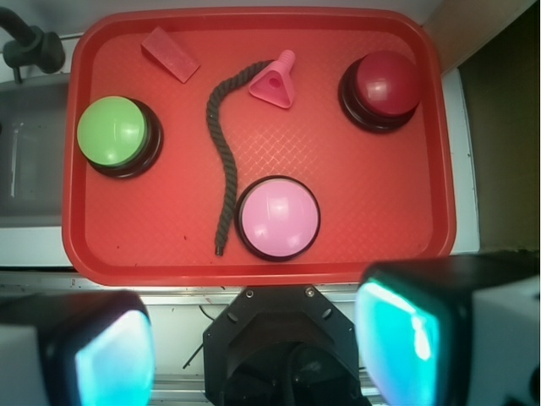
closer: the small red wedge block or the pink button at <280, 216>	pink button
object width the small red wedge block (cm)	3.2
